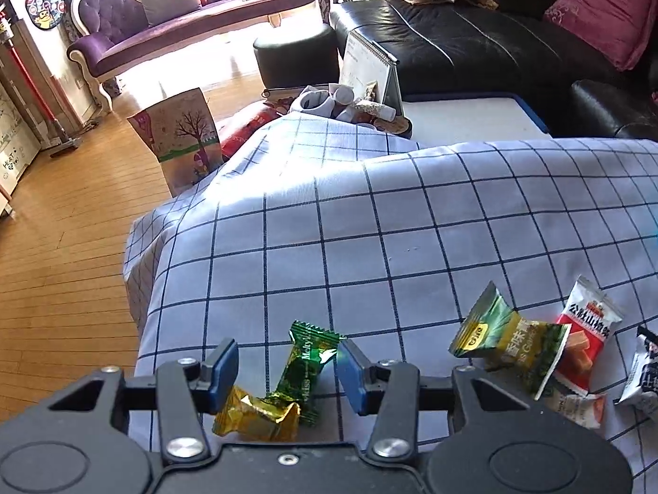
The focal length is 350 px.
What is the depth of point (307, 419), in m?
0.187
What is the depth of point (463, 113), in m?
0.828
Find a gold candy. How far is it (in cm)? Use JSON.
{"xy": [257, 416], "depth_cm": 17.5}
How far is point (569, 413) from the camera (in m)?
0.143
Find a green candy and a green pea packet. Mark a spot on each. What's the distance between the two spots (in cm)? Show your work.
Green candy: pixel (304, 371), depth ≈ 18.7 cm
Green pea packet: pixel (512, 348), depth ≈ 16.3 cm
Difference in the image plane ≈ 11.5 cm
Depth difference = 18.7 - 16.3 = 2.4 cm
Distance = sqrt(difference in the image plane^2 + depth difference^2) = sqrt(11.5^2 + 2.4^2) = 11.7 cm
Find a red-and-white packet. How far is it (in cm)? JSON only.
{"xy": [583, 334], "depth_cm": 16.6}
